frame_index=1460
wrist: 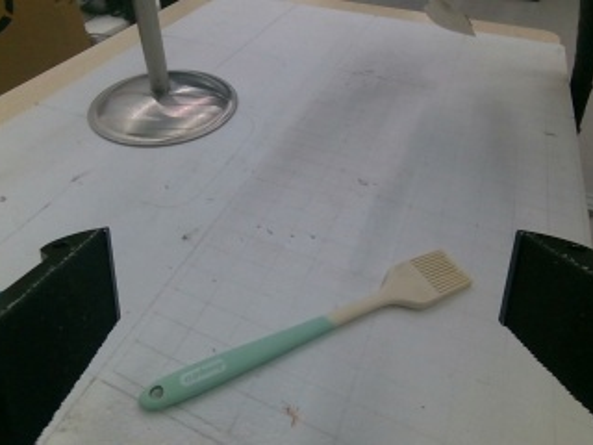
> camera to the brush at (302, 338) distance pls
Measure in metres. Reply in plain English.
Looks like 0.226m.
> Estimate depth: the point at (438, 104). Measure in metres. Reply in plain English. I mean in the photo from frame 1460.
0.421m.
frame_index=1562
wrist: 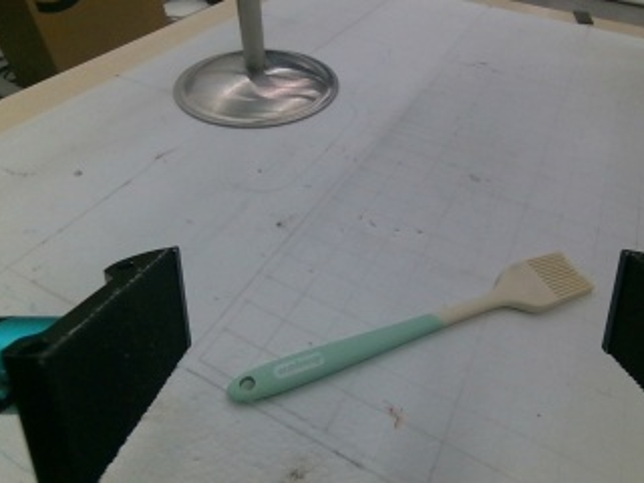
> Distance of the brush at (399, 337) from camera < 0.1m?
No
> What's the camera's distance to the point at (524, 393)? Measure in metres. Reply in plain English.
Roughly 0.200m from the viewpoint.
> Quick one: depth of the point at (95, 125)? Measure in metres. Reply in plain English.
I'd estimate 0.361m.
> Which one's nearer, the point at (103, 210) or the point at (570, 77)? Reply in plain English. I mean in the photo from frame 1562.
The point at (103, 210) is nearer the lens.
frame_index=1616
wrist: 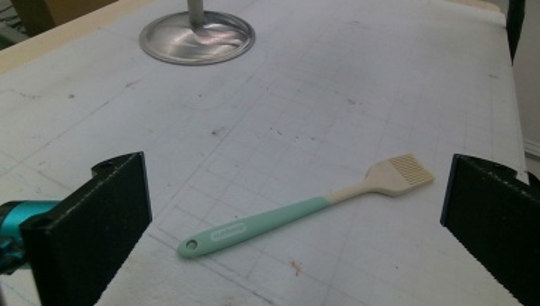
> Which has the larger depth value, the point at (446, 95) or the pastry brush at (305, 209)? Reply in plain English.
The point at (446, 95) is more distant.
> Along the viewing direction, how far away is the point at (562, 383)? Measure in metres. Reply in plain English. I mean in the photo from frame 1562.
The depth is 0.203m.
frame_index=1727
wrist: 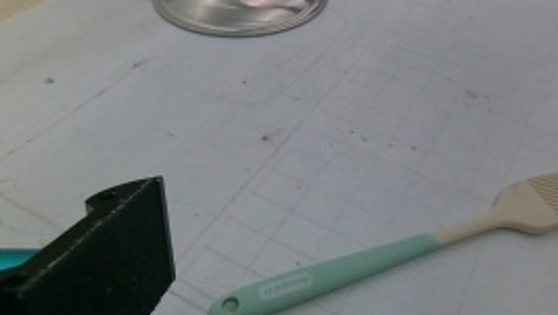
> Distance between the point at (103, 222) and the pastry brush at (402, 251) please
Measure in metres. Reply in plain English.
I'd say 0.165m.
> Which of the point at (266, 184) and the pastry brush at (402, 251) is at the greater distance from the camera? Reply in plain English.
I'd go with the point at (266, 184).
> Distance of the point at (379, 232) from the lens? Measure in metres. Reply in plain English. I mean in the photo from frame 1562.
Roughly 0.276m from the viewpoint.
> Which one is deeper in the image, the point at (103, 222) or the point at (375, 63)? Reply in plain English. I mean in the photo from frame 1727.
I think the point at (375, 63).
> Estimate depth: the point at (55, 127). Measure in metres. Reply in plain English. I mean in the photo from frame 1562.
Roughly 0.359m.
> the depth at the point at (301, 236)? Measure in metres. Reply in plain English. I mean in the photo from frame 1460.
Around 0.283m.
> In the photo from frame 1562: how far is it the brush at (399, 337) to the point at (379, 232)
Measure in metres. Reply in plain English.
That's roughly 0.078m.
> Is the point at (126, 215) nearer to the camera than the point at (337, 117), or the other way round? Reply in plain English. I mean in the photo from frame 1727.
The point at (126, 215) is nearer the lens.
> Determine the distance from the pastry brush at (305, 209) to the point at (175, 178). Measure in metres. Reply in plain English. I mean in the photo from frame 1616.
Around 0.103m, point to point.
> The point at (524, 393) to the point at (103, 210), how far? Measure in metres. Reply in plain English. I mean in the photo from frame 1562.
That's roughly 0.270m.
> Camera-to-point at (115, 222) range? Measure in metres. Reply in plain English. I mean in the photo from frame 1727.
I'd say 0.080m.
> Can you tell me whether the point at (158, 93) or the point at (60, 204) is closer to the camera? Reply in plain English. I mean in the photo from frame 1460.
That's the point at (60, 204).
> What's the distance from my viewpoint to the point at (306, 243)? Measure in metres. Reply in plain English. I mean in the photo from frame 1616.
Roughly 0.209m.
